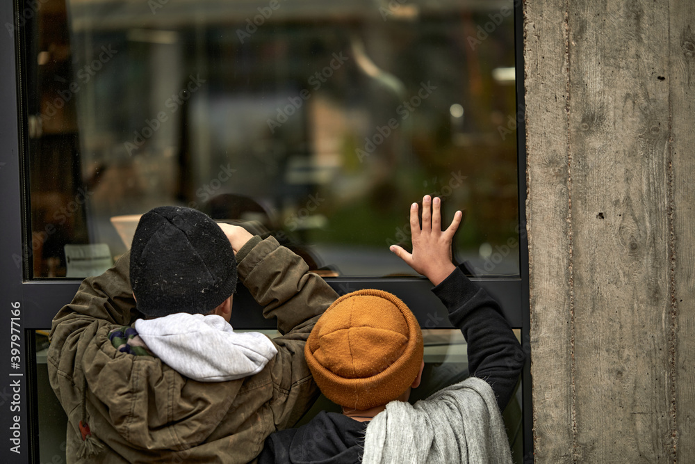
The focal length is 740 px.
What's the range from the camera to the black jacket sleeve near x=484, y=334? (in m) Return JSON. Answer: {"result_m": 1.39}
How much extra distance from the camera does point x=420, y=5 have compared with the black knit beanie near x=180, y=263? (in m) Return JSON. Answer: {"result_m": 0.35}
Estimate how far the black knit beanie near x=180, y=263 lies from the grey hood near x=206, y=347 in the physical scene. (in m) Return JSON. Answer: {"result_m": 0.15}
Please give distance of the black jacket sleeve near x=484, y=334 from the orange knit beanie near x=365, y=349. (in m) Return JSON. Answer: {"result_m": 0.27}
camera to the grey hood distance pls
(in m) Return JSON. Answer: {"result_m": 1.21}
